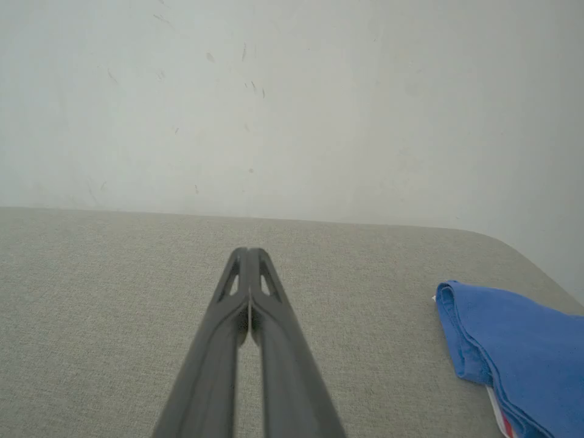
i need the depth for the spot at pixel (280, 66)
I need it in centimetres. 52.8 centimetres
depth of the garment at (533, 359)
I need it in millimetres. 237 millimetres
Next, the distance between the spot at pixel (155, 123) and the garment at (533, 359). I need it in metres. 0.638 metres
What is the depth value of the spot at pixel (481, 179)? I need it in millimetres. 624 millimetres
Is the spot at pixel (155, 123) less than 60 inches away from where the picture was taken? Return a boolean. true
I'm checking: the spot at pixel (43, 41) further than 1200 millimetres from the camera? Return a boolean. false
